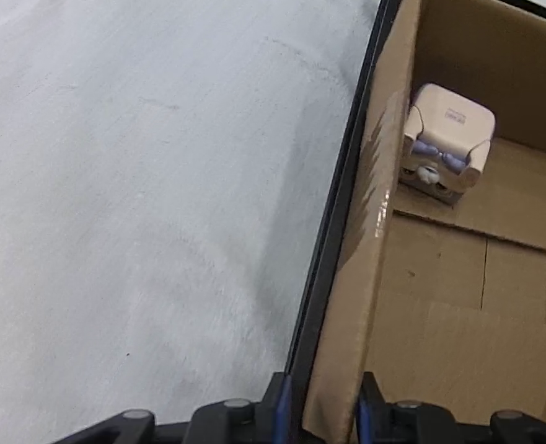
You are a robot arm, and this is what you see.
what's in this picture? A small pale boxy object with purple parts sits in a brown cardboard box next to a whitish, lightly wrinkled surface, with black gripper parts at the bottom edge.
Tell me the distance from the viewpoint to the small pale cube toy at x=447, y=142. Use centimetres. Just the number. 20.5
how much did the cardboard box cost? Can't tell the price from a photo.
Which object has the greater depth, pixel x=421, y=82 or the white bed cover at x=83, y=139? white bed cover at x=83, y=139
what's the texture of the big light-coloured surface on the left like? mostly smooth, faint wrinkles
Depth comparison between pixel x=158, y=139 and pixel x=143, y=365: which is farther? pixel x=158, y=139
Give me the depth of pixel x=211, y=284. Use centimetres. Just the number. 23.3
